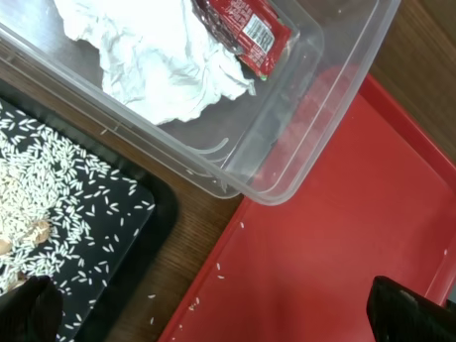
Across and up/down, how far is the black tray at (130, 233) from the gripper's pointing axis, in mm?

Left by 68 mm, then down by 82 mm

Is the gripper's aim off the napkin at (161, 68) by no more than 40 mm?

Nope

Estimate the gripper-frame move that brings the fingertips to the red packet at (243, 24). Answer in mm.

Right by 24 mm, then up by 71 mm, then forward by 221 mm

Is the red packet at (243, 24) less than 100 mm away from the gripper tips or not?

Nope

